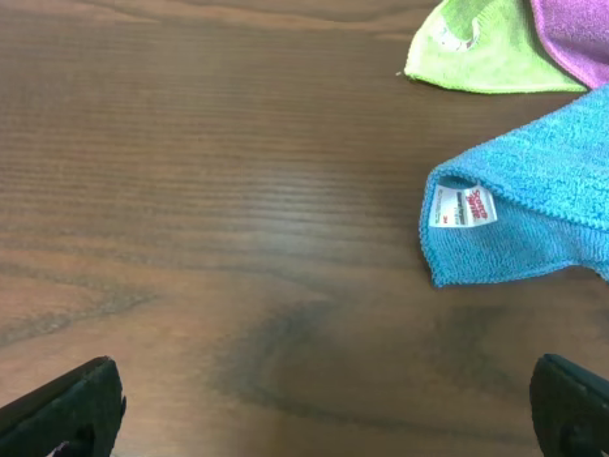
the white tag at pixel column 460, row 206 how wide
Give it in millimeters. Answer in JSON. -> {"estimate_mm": 18}
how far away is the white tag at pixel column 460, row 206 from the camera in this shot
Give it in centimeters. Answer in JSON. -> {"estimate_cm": 20.2}
